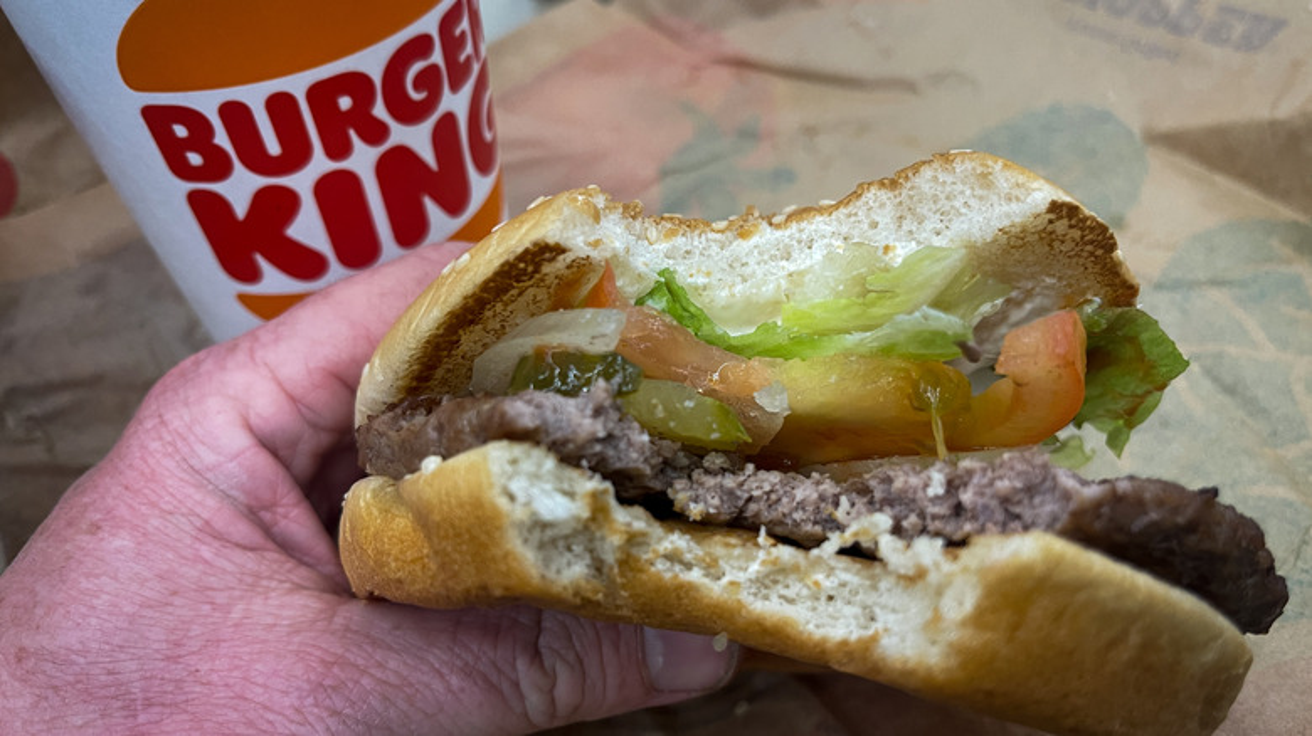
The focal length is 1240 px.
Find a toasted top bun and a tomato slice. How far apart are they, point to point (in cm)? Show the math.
Toasted top bun: at (745, 259), depth ~ 17.6 cm
Tomato slice: at (865, 407), depth ~ 15.9 cm
Offset across the image ~ 2.5 cm
Depth offset = 17.6 - 15.9 = 1.7 cm
Distance = sqrt(offset across the image**2 + depth offset**2) = sqrt(2.5**2 + 1.7**2) = 3.0 cm
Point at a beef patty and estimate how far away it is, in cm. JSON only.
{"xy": [855, 493], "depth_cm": 15.1}
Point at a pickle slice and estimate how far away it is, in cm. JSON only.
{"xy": [572, 372], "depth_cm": 15.7}
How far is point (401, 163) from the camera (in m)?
0.211
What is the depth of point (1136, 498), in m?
0.135
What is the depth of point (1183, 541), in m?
0.138
